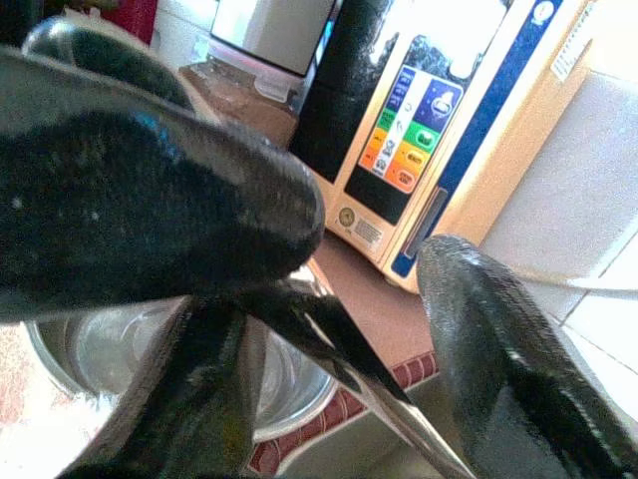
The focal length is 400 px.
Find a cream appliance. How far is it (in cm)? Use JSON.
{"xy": [481, 75], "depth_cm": 31.6}
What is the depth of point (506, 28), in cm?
30.4
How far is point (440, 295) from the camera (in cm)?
8.7
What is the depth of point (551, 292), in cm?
42.3
